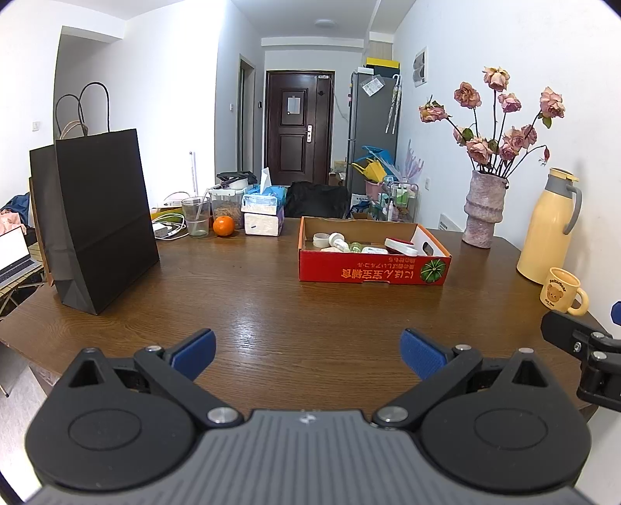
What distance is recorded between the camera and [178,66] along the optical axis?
2.396m

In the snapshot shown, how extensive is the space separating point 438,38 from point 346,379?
7.770 feet

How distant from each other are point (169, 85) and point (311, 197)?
2148 millimetres

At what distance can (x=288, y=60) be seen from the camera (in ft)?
13.617

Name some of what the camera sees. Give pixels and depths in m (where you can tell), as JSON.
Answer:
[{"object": "brown wooden table", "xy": [248, 310], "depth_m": 0.500}, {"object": "yellow mug", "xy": [562, 291]}, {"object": "red cardboard box", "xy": [372, 269], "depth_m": 0.585}, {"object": "black paper bag", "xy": [97, 217], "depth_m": 0.431}, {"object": "glass", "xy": [195, 217]}, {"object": "yellow thermos", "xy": [549, 229], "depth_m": 0.559}]

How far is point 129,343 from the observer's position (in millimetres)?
390

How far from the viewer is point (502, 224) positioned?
3.433 feet

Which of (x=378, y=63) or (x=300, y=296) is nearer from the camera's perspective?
(x=300, y=296)

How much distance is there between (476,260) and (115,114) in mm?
3813

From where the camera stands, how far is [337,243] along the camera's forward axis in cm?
70.5

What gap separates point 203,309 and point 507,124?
52.32 inches

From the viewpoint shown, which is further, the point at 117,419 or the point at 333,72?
the point at 333,72

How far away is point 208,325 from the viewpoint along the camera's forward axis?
1.491 feet

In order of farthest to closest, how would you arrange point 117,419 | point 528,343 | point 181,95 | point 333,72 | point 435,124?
1. point 333,72
2. point 181,95
3. point 435,124
4. point 528,343
5. point 117,419

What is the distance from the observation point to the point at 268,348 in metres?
0.416

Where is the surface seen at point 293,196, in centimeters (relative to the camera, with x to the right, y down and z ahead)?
(-11.7, -47.3, 216.0)

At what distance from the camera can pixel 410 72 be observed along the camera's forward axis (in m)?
2.382

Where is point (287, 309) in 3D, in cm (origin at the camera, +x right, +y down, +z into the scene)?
(-3.9, 8.9, 51.1)
